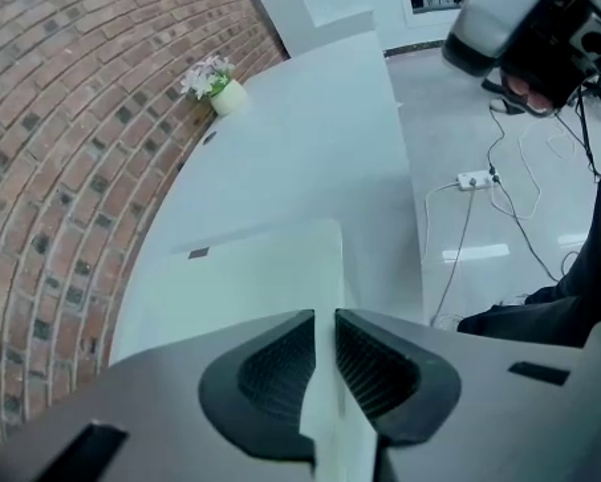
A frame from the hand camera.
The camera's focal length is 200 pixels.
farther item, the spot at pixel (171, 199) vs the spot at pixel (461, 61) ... the spot at pixel (171, 199)
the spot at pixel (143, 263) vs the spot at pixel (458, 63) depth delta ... 14.9 in
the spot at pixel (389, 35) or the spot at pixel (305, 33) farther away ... the spot at pixel (389, 35)
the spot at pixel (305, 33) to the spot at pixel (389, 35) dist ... 48.7 in
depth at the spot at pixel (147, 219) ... 19.4 in
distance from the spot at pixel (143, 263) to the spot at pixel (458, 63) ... 23.3 in
